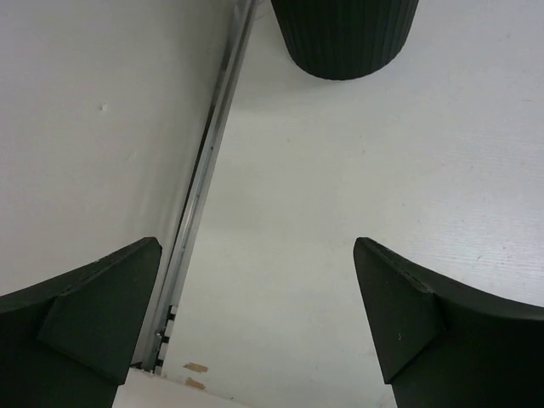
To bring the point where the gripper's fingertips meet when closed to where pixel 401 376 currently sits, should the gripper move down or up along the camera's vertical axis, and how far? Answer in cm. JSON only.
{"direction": "down", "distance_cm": 3.5}

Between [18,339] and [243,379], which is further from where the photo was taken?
[243,379]

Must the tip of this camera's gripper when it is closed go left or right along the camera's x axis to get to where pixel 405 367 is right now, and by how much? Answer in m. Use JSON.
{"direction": "right", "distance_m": 0.045}

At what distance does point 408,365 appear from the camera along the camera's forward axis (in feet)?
0.313

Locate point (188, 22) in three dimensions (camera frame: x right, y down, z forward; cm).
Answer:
(-12.8, -27.7, 49.1)

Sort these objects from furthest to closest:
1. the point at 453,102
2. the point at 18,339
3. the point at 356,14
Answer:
the point at 453,102
the point at 356,14
the point at 18,339

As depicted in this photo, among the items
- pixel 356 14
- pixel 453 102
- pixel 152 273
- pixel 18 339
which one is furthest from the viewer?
pixel 453 102

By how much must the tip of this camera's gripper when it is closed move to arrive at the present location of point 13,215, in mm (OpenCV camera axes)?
(-209, -11, 121)

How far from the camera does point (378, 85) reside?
1.528 feet

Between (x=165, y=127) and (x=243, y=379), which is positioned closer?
(x=243, y=379)

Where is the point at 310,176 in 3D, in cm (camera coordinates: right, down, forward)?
(4.9, -4.4, 44.8)

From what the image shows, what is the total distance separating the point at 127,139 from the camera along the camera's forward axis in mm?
396

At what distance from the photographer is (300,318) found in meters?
0.398

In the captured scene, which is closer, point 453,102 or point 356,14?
point 356,14

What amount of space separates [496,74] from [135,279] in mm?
506

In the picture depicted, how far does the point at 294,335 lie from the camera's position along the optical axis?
39.3 centimetres

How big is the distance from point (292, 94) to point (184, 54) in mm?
172

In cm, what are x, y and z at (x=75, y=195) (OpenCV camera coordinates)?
(-19.9, -1.4, 33.0)

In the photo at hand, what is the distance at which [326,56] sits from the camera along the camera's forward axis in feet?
1.438

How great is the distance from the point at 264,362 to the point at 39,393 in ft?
1.150

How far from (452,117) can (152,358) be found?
501 mm

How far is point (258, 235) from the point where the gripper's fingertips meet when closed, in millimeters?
291

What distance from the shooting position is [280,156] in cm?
46.7

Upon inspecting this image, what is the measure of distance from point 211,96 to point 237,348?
15.84 inches

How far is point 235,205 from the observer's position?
460 mm

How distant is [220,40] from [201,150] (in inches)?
8.51

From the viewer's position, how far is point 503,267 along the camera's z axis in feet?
1.198
